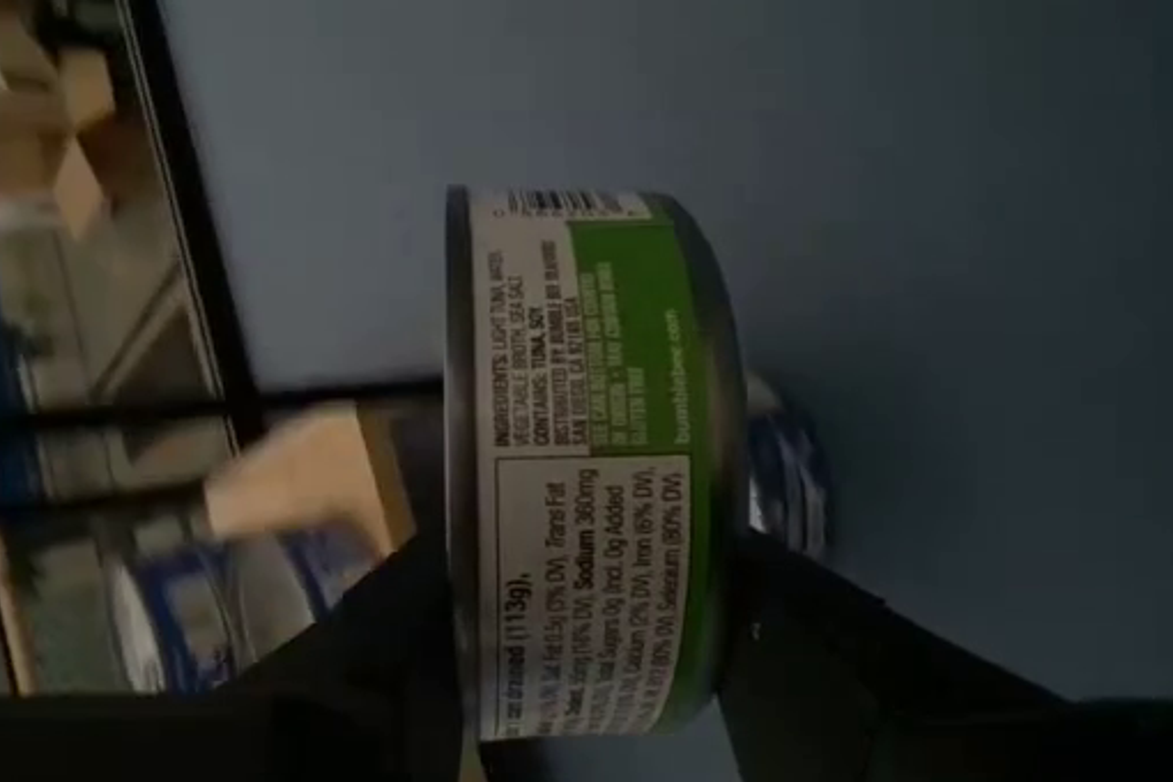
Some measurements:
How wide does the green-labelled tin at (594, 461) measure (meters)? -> 0.033 meters
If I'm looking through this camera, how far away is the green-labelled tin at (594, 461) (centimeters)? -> 8.2 centimeters
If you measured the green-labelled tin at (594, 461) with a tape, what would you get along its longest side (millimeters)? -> 72 millimeters
